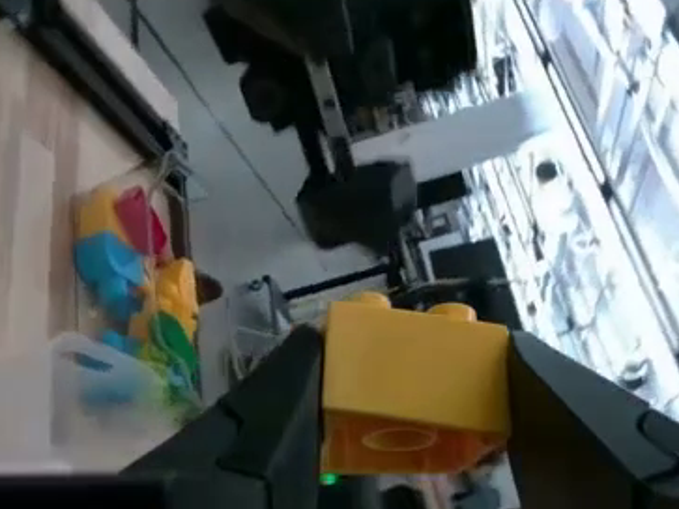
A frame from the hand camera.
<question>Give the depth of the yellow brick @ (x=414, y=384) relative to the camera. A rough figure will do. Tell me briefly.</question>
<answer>The distance from the camera to the yellow brick @ (x=414, y=384) is 9 cm.</answer>
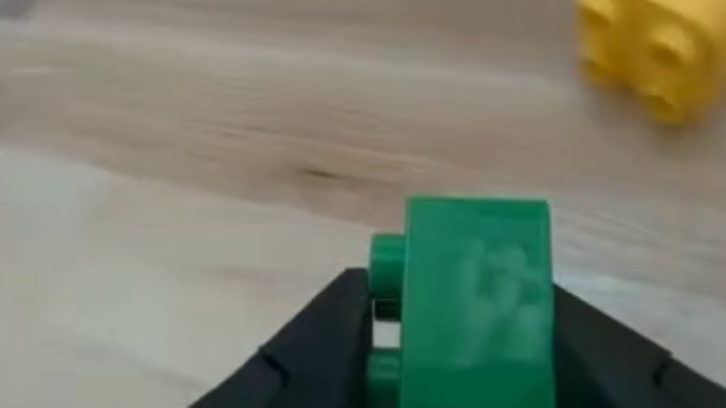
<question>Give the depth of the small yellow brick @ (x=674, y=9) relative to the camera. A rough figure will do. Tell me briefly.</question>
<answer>The distance from the camera to the small yellow brick @ (x=674, y=9) is 12 cm.</answer>
